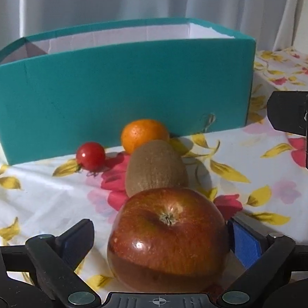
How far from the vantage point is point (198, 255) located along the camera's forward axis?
0.104m

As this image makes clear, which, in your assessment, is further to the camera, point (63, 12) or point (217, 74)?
point (63, 12)

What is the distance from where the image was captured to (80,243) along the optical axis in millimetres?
115

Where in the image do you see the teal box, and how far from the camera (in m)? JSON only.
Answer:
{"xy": [116, 93], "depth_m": 0.240}

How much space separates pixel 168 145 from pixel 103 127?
0.078m

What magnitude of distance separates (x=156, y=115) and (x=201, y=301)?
0.720 feet

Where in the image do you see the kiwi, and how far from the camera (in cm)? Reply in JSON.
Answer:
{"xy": [156, 168], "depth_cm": 18.8}

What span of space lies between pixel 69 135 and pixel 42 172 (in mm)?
47

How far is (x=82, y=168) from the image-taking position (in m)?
0.238

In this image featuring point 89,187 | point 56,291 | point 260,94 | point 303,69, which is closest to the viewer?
point 56,291

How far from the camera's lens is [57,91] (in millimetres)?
224

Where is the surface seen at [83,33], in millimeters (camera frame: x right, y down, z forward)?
(-114, -194, 379)

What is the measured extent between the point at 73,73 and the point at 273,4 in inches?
25.16

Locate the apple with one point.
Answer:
(167, 238)

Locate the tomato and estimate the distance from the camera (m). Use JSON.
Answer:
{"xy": [90, 155], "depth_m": 0.235}

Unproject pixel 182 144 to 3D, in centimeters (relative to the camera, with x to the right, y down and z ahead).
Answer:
(3.0, -1.0, 27.6)

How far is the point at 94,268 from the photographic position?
156 millimetres

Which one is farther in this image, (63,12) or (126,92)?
(63,12)

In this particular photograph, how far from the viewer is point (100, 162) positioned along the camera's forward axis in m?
0.239

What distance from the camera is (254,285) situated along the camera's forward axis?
0.064 m

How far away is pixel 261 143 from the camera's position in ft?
0.899

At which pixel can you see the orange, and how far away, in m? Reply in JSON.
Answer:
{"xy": [145, 135], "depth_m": 0.234}
